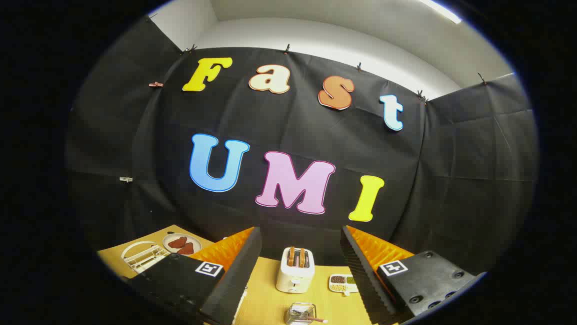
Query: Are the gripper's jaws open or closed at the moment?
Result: They're open
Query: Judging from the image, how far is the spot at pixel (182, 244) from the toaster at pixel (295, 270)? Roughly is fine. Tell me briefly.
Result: About 52 cm, straight-line.
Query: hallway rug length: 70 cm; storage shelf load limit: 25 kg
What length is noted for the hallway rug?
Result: The hallway rug is noted as 70 cm long.
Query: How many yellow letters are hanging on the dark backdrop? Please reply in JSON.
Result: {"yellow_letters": 2}
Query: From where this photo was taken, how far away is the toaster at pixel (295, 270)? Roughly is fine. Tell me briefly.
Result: Depth: 42 cm.
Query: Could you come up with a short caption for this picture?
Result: Gripper facing a toaster beneath colourful letters
